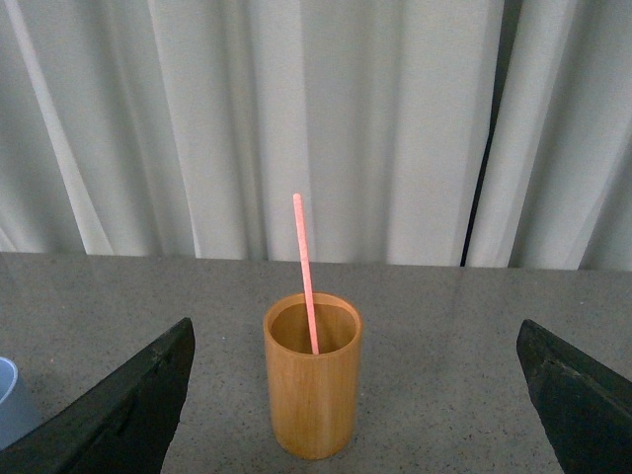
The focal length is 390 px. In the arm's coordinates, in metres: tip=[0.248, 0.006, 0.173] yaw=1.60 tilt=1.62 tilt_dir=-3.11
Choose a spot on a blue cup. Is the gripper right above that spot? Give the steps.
Blue cup: pixel (21, 417)
Going straight down, the gripper lands: below the picture
Gap right in the picture ~ -0.252 m
Gap up in the picture ~ 0.137 m
Picture right, in the arm's axes = (cos(yaw), sin(yaw)) = (cos(1.60), sin(1.60)) = (-0.029, 1.000)
Picture up, in the arm's axes = (-sin(yaw), cos(yaw)) = (-1.000, -0.029)
Move = gap right * picture right + gap up * picture up = -0.252 * (-0.029, 1.000) + 0.137 * (-1.000, -0.029) = (-0.130, -0.256) m
Goal = tip + move = (0.248, 0.006) + (-0.130, -0.256) = (0.118, -0.250) m
Length of the move = sqrt((-0.130)**2 + (-0.256)**2) = 0.287 m
Lined up (within 0.02 m)? 0.287 >= 0.02, so no
